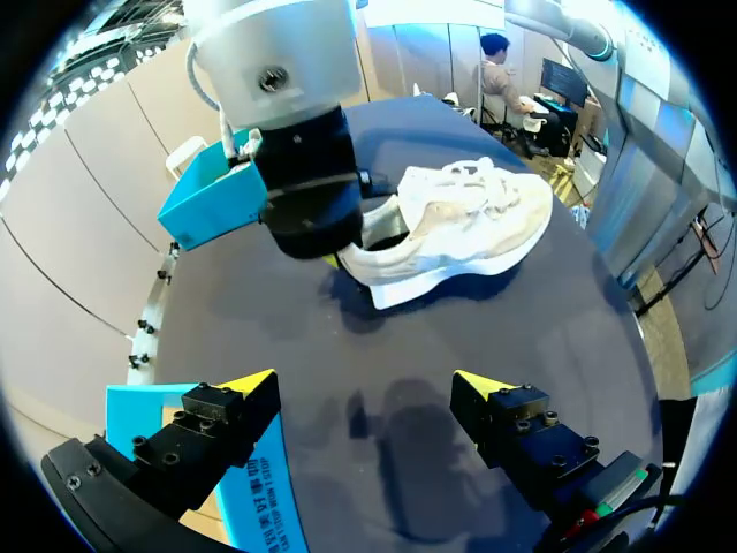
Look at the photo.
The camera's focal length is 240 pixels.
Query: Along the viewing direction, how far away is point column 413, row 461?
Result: Point column 413, row 461 sits about 23.7 centimeters away.
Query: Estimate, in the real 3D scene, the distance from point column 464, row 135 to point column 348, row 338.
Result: 66.3 centimeters
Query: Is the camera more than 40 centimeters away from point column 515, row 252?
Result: No.
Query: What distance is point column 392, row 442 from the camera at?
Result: It's roughly 25.4 centimeters from the lens.
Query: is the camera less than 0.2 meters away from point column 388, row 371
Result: No.
